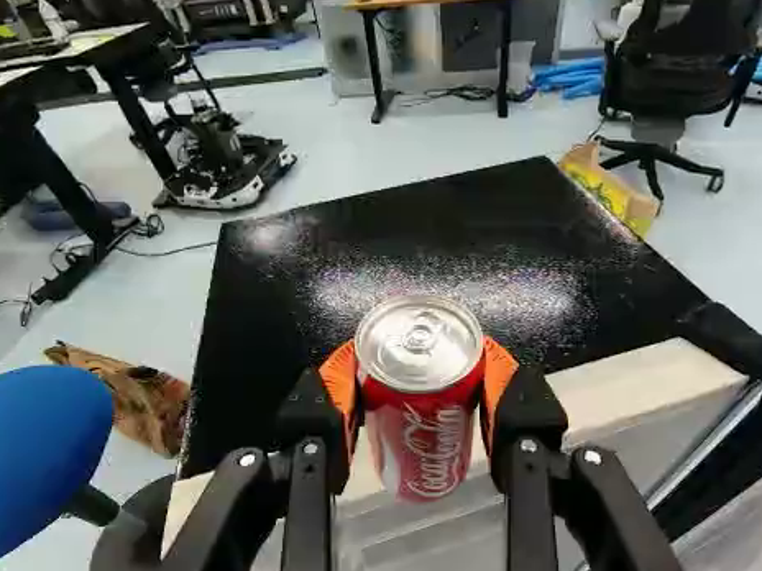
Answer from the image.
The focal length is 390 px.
the silver lid est. width (cm) = 5
